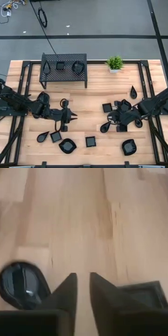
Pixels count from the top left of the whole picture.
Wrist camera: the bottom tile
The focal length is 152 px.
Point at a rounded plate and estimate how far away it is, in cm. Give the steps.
Position in the image: (21, 284)
Edges: (5, 300), (40, 270)
Apparent span = √((40 - 5)² + (300 - 270)²) = 46 px
Actual span ≈ 5.0 cm
Depth = focal length · actual span / apparent span = 152 · 5.0 / 46 = 16.5 cm
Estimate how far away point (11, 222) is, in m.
0.218
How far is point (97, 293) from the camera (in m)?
0.084
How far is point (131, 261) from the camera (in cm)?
21.2
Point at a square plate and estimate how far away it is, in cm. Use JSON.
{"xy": [143, 293], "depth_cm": 18.4}
